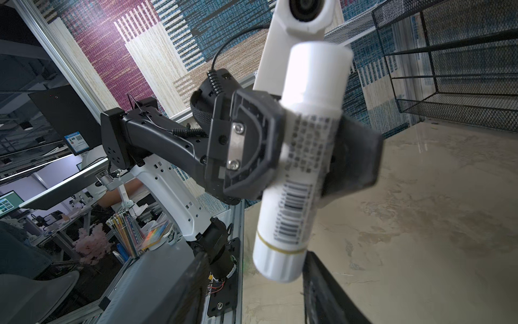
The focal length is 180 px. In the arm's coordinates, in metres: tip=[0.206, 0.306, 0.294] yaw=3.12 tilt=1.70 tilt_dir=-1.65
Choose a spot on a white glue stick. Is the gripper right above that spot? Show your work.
White glue stick: pixel (319, 63)
Where the gripper would land: below the picture
Offset right in the picture ~ 0.057 m
Offset up in the picture ~ -0.006 m (measured parallel to the ground, though from here the point appears above the landing spot)
Picture right, in the arm's axes = (cos(yaw), sin(yaw)) = (cos(3.12), sin(3.12)) = (-1.000, 0.022)
Picture up, in the arm's axes = (-sin(yaw), cos(yaw)) = (-0.022, -1.000)
Move = offset right * picture right + offset up * picture up = 0.057 * (-1.000, 0.022) + (-0.006) * (-0.022, -1.000) = (-0.057, 0.007) m
New position = tip + move = (0.206, 0.306) + (-0.057, 0.007) = (0.149, 0.313) m
Length of the move = sqrt((-0.057)**2 + 0.007**2) = 0.057 m
Lined up (within 0.02 m)? 0.057 >= 0.02, so no
